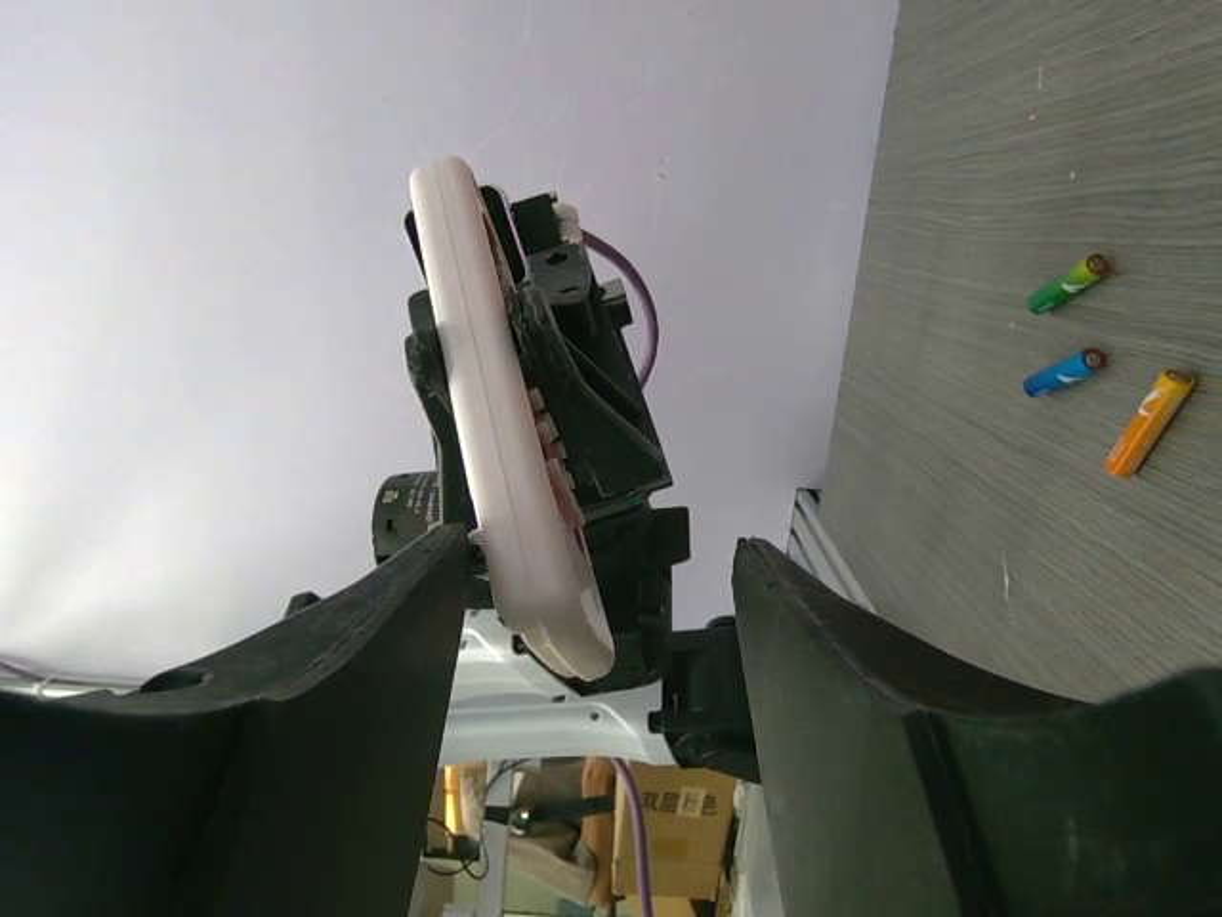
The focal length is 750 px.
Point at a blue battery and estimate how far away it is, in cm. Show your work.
Position in the image: (1083, 363)
Edge pixels: (1025, 392), (1105, 354)
Apparent size = √((1105 - 1025)² + (392 - 354)²) = 89 px
Real size ≈ 3.8 cm
Distance = focal length · real size / apparent size = 750 · 3.8 / 89 = 32.0 cm
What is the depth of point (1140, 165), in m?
0.285
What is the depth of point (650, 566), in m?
0.352
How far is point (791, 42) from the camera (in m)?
0.621
